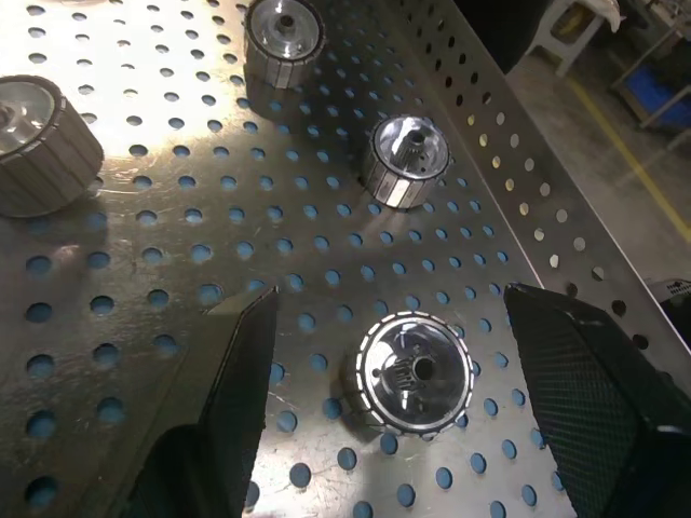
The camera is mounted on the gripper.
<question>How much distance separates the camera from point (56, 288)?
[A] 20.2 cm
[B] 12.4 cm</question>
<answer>B</answer>
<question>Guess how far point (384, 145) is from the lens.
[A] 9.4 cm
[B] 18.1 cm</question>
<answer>B</answer>
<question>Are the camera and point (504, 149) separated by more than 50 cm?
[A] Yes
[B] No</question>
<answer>B</answer>
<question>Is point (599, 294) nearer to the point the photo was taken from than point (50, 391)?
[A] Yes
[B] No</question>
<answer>B</answer>
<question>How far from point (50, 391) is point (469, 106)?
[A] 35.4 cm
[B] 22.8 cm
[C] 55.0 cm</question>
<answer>B</answer>
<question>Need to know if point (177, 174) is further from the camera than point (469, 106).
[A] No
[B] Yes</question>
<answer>A</answer>
